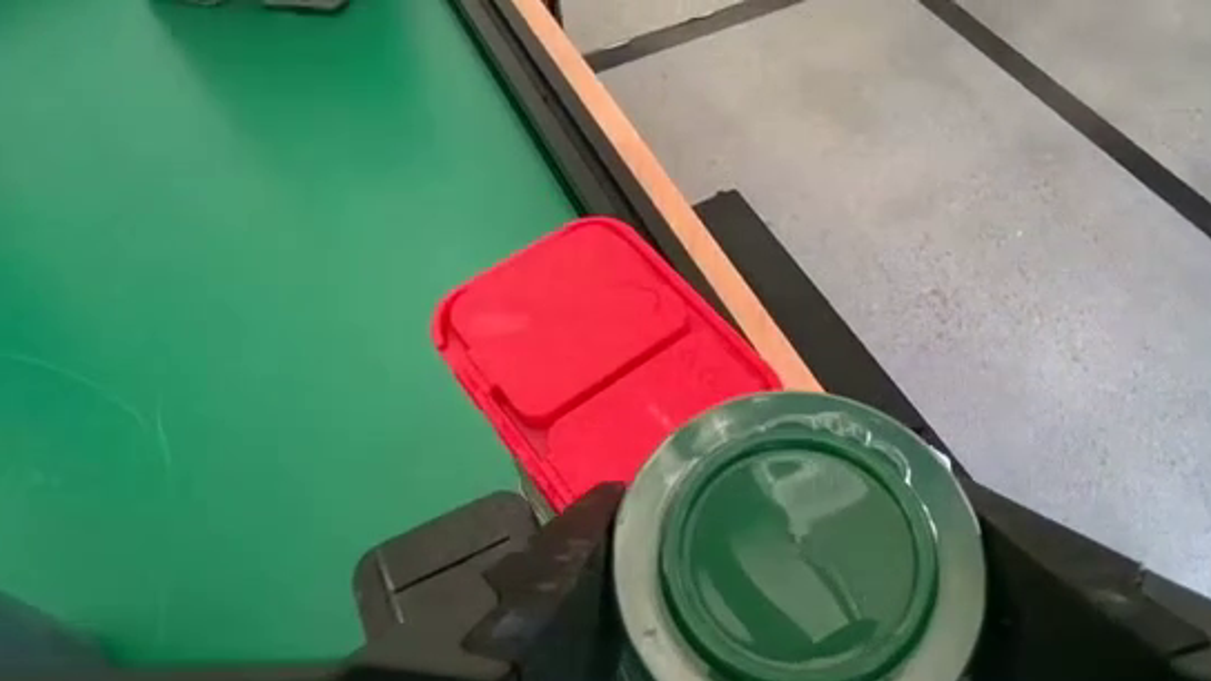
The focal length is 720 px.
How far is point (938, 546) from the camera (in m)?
0.09
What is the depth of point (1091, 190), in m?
1.43
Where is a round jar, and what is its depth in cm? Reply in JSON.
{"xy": [800, 555], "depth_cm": 8.5}
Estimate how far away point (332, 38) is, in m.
0.32
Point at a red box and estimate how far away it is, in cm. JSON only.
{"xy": [588, 366], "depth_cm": 13.7}
